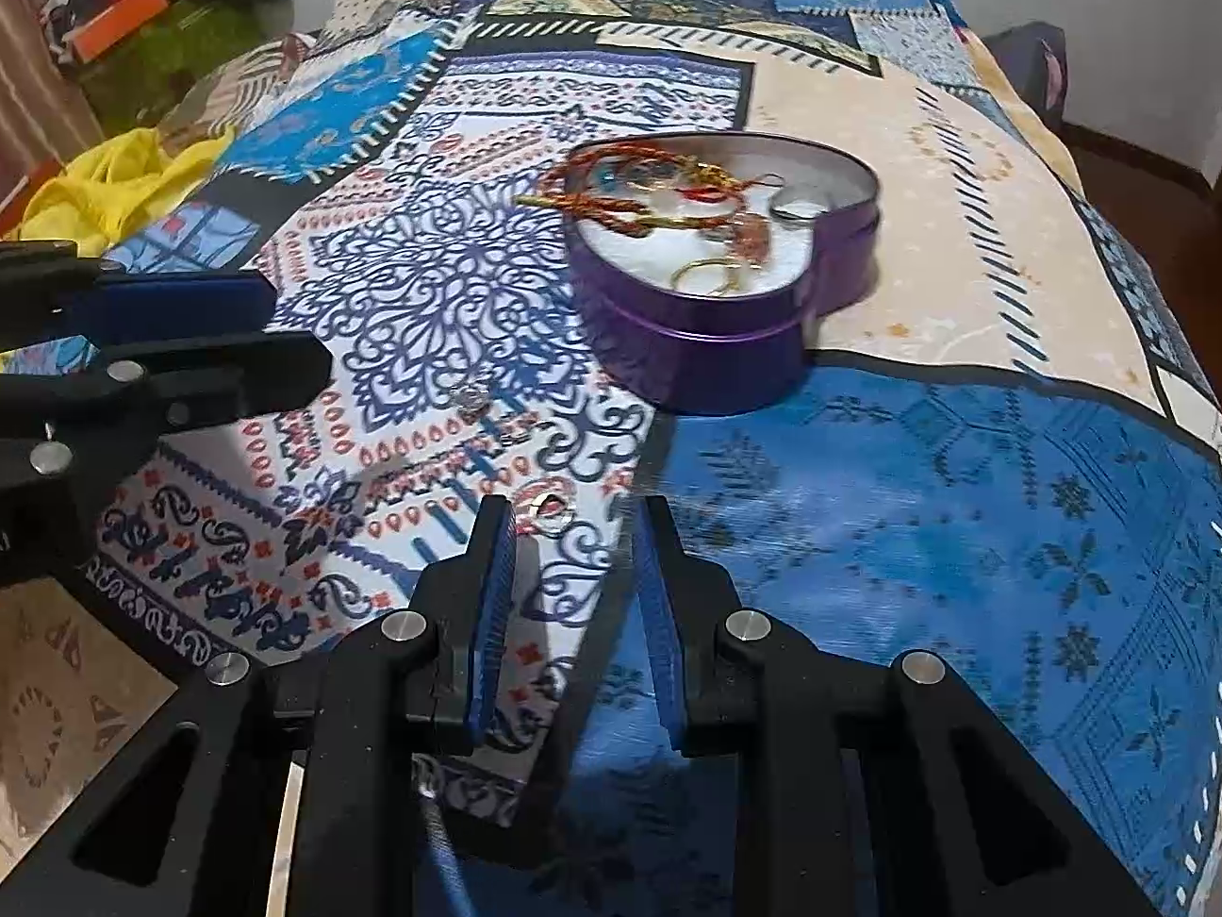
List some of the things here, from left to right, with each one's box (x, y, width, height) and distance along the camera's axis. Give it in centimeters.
1. yellow cloth: [14, 128, 218, 130], 48.6 cm
2. green box: [76, 0, 187, 137], 113.2 cm
3. small ring: [512, 477, 65, 61], 13.3 cm

